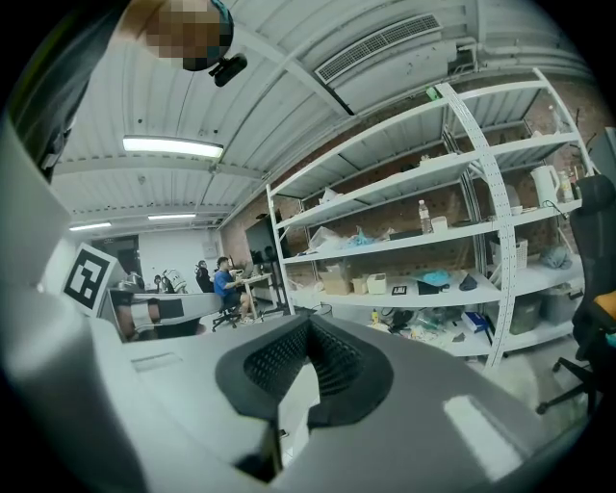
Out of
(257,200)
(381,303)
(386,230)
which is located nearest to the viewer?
(381,303)

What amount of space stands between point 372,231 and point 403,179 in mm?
810

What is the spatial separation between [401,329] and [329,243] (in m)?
1.018

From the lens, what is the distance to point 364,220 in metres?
1.555

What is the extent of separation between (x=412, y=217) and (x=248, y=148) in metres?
2.418

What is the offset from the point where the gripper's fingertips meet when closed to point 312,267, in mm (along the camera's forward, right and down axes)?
(2057, 39, 293)

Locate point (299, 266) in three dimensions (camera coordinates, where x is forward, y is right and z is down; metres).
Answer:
(2.339, -0.170, 0.359)

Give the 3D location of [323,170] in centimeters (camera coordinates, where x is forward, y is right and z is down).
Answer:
(135.0, 13.6, -73.2)

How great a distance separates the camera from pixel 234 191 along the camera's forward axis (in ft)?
10.437

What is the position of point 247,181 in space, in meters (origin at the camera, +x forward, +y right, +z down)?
(2.910, -1.378, -1.388)

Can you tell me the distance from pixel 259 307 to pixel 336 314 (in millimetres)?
1850

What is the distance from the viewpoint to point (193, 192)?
2.624 meters

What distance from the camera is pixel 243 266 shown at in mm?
3806

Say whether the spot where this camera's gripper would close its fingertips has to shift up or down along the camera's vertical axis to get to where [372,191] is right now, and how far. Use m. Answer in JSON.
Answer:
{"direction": "up", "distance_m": 0.412}

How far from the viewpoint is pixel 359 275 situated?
1.298m

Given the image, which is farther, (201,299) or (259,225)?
(259,225)

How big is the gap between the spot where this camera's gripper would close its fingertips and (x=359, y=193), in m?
1.004

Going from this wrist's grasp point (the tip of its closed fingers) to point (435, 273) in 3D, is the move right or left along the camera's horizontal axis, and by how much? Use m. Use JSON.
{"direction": "right", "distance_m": 0.856}

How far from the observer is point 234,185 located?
9.548 feet

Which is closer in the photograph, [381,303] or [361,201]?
[381,303]

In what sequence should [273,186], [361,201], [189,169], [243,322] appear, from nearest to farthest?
[361,201]
[189,169]
[243,322]
[273,186]

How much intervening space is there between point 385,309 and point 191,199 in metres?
4.371

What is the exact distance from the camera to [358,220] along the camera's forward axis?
1.599 metres

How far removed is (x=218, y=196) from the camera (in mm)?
3211

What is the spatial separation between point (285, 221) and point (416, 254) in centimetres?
138.0

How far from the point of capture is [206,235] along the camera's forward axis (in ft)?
14.765

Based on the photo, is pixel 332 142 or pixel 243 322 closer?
pixel 332 142
